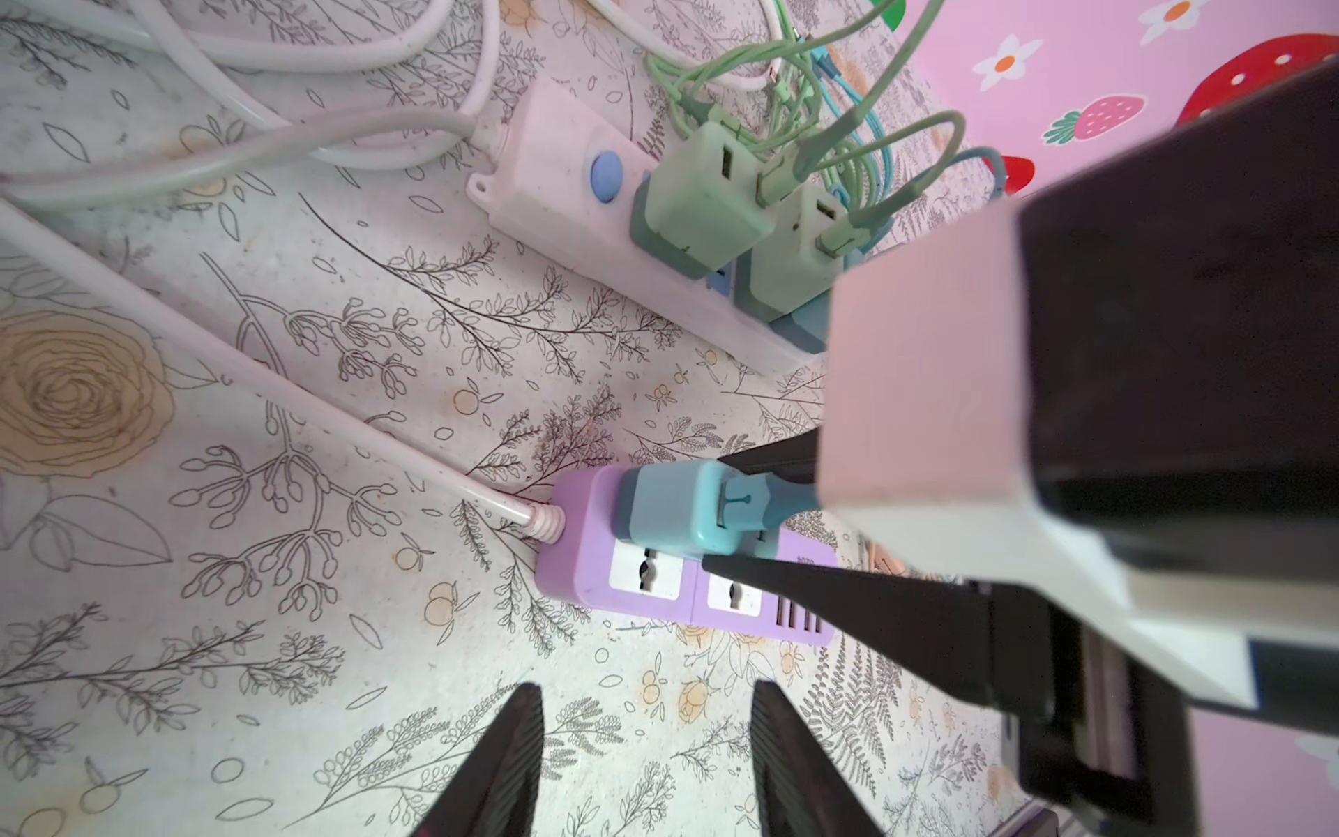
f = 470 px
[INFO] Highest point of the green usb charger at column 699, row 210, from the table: 73mm.
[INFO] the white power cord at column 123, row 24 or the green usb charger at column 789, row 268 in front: The white power cord.
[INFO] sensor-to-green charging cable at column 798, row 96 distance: 324mm.
